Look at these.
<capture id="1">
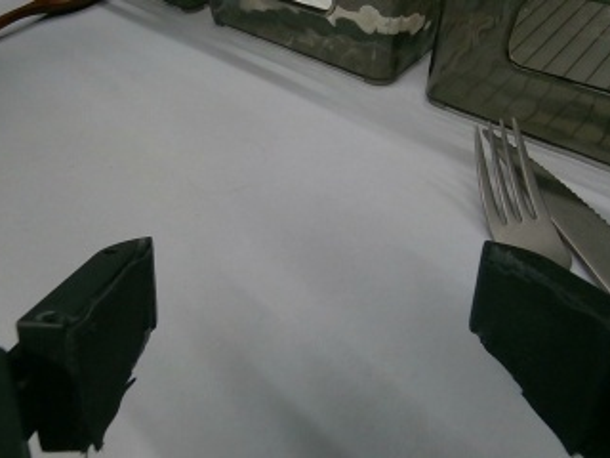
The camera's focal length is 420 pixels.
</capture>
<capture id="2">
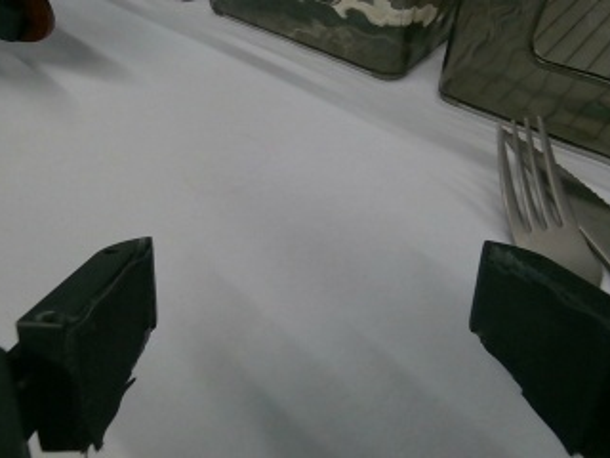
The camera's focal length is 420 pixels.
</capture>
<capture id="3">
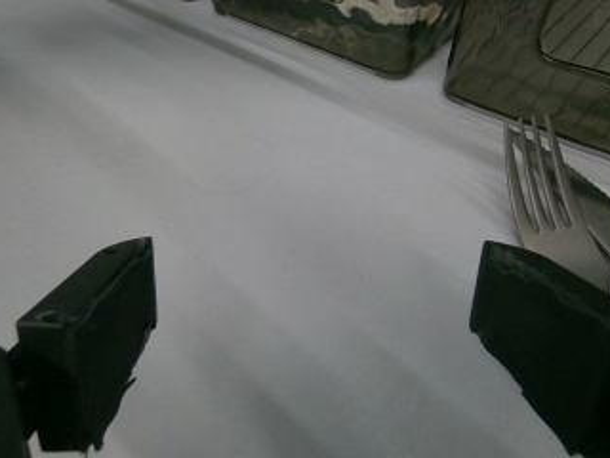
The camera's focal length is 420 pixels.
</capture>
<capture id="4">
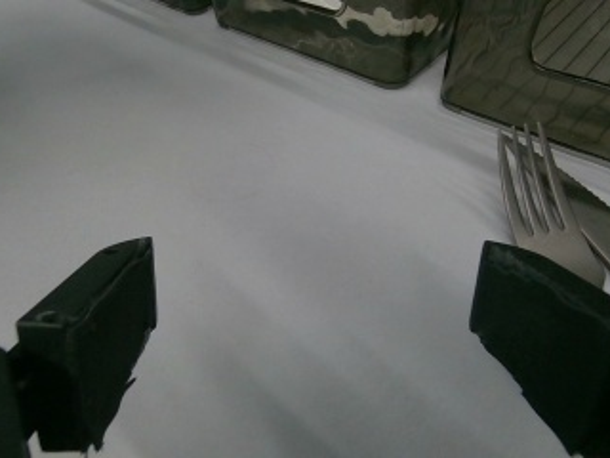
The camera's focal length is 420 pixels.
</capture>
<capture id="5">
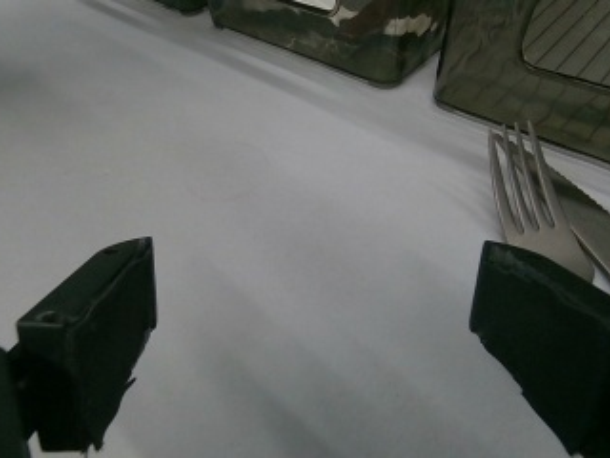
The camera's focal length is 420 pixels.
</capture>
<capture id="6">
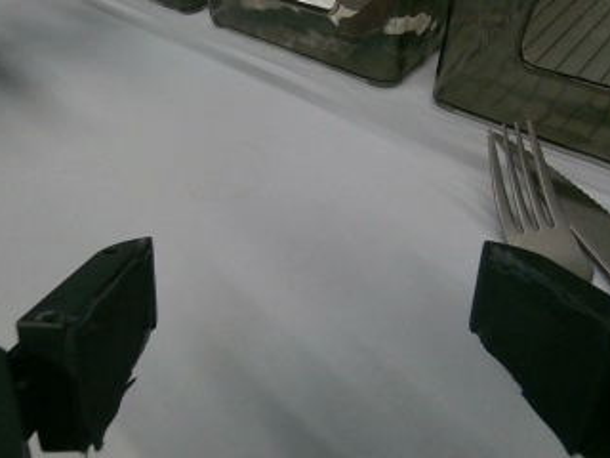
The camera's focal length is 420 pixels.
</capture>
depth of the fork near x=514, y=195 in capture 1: 17 centimetres
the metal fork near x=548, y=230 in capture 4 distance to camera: 16 centimetres
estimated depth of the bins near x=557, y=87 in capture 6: 17 centimetres
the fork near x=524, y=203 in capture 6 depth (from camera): 17 centimetres
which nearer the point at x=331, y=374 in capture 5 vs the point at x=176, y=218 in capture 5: The point at x=331, y=374 in capture 5
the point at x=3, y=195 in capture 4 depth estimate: 19 centimetres
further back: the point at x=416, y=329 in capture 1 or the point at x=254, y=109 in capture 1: The point at x=254, y=109 in capture 1
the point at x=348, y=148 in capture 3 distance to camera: 18 centimetres
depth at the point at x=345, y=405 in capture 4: 12 centimetres
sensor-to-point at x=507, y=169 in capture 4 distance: 16 centimetres
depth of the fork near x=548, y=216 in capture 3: 16 centimetres
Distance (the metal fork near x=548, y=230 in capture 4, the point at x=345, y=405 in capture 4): 10 centimetres
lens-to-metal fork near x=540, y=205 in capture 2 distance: 16 centimetres
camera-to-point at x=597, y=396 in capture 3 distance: 6 centimetres
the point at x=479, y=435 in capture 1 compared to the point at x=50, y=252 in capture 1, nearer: The point at x=479, y=435 in capture 1
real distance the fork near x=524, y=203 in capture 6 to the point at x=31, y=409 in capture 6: 17 centimetres
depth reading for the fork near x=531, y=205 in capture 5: 17 centimetres
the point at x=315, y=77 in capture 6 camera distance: 23 centimetres
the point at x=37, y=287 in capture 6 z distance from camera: 15 centimetres
